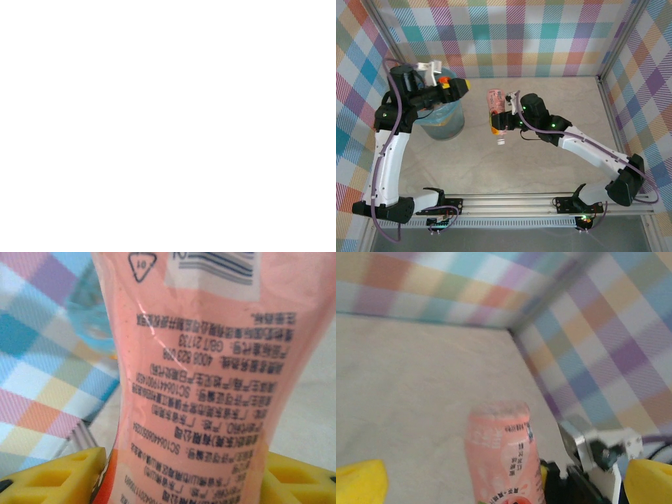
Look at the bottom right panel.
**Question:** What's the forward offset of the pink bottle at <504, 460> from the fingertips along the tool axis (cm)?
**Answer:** 8.9 centimeters

